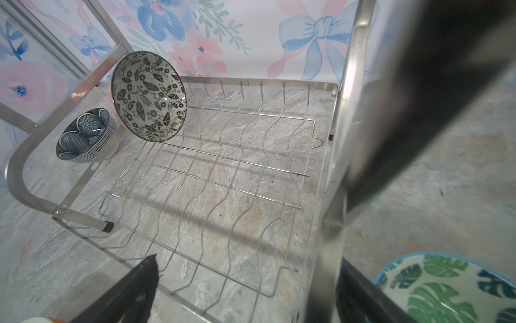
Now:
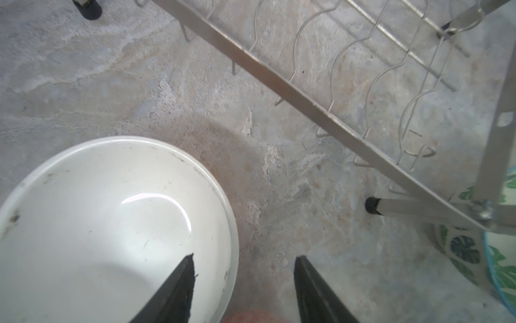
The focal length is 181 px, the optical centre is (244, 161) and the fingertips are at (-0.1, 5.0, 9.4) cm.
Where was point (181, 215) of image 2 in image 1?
out of view
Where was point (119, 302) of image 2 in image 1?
out of view
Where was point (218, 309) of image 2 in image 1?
out of view
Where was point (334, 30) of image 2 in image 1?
[240, 176]
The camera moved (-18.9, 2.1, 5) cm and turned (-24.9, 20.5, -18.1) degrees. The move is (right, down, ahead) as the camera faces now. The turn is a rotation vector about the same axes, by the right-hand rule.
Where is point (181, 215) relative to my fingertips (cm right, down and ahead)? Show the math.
In image 1: out of view, so can't triangulate
Estimated depth ≈ 14.4 cm
Right of the camera ≈ -4.9 cm
Down from the camera ≈ 4.0 cm
From the fingertips = (right, down, depth) − fingertips = (-4.9, 4.0, 14.4) − (-0.1, 5.0, 9.4) = (-4.8, -1.0, 5.0) cm
Would the fingertips close on that exact spot? no
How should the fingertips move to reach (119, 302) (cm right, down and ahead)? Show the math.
In image 1: out of view, so can't triangulate
Estimated depth ≈ 12.3 cm
Right of the camera ≈ -8.4 cm
Down from the camera ≈ 9.0 cm
From the fingertips = (right, down, depth) − fingertips = (-8.4, 9.0, 12.3) − (-0.1, 5.0, 9.4) = (-8.3, 4.0, 2.9) cm
Would the fingertips close on that exact spot? no
